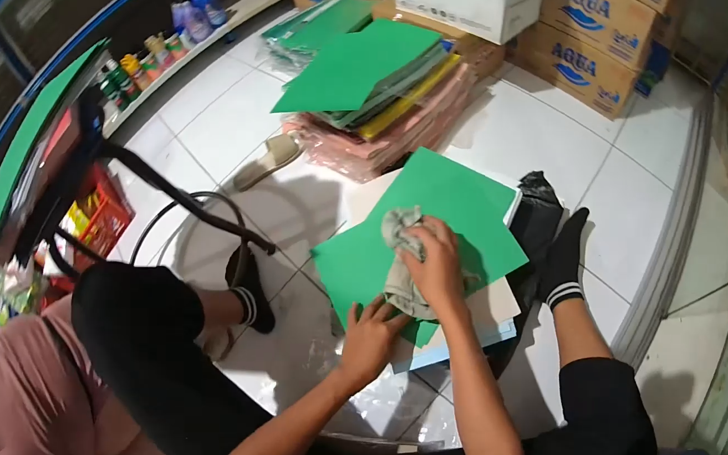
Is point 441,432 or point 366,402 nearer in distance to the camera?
point 441,432

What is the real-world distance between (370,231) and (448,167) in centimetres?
19.7

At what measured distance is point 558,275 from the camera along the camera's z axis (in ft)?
1.877

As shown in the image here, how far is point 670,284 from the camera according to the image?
1.381 ft

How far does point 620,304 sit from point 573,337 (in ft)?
0.687

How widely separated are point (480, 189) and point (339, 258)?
0.933 ft

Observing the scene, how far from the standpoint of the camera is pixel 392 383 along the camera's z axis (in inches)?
23.45

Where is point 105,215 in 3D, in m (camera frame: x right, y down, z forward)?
(-0.872, -0.060, 0.901)

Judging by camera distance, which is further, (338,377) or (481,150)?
(481,150)

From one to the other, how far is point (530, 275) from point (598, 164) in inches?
15.51

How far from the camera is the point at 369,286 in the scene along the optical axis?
556mm

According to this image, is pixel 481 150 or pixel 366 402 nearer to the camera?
pixel 366 402

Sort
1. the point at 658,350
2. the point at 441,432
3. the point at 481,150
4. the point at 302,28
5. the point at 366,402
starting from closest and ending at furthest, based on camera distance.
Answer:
the point at 658,350 → the point at 441,432 → the point at 366,402 → the point at 481,150 → the point at 302,28

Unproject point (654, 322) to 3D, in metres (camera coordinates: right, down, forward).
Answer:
(0.493, 0.154, 0.407)

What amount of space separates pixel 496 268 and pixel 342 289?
0.260 metres

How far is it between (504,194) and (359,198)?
0.349m

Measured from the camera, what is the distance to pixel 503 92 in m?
0.877

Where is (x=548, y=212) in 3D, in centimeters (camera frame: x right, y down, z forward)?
(38.1, -3.6, 63.8)

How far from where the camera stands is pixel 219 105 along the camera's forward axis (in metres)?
1.146

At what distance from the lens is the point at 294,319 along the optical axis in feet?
2.253

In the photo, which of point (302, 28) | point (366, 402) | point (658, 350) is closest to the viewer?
point (658, 350)

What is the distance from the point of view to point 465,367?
14.73 inches

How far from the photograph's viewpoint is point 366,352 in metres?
0.437
